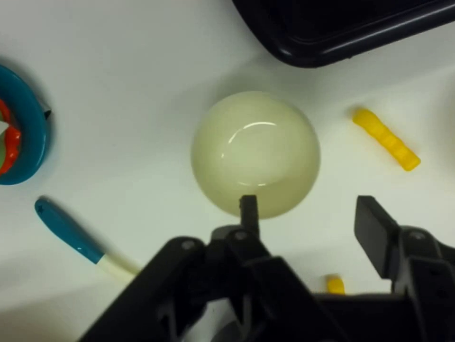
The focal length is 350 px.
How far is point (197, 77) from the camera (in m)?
0.250
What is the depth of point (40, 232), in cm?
31.0
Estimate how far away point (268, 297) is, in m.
0.087
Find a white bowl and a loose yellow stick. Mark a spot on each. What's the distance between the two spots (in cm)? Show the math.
White bowl: pixel (256, 149), depth ≈ 22.8 cm
Loose yellow stick: pixel (386, 139), depth ≈ 22.9 cm
Offset across the image ≈ 8.6 cm
Depth offset = 22.9 - 22.8 = 0.1 cm
Straight-line distance = √(offset across the image² + depth offset²) = √(8.6² + 0.1²) = 8.6 cm
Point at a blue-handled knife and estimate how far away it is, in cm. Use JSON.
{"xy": [68, 230], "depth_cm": 29.3}
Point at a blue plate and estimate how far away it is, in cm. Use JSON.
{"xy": [23, 161], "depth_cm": 27.9}
